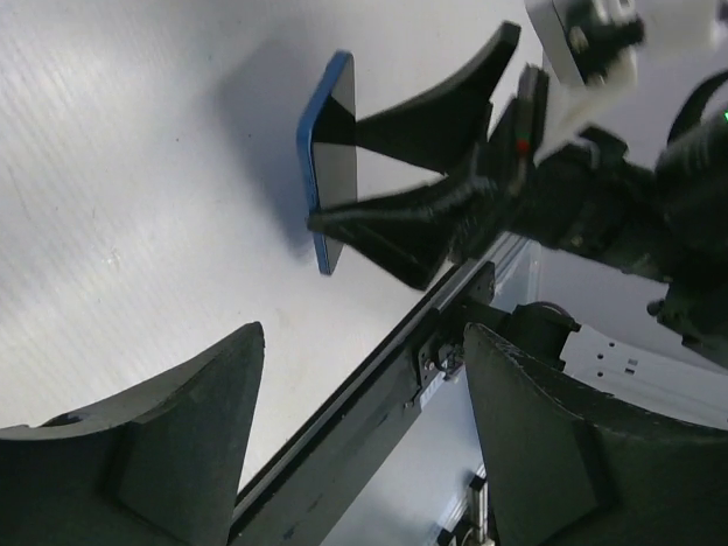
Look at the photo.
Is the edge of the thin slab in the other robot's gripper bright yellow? No, the edge of the slab is blue.
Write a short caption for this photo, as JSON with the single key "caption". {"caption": "A robot arm holds a thin slab above a pale tabletop, seen from another gripper's camera"}
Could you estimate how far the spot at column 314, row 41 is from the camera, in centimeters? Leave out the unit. 29.7
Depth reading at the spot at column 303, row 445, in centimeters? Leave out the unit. 42.1
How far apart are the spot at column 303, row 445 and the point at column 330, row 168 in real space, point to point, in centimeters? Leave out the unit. 27.3
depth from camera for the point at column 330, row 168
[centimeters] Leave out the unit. 26.2
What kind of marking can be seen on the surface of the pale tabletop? faint streaks and small specks
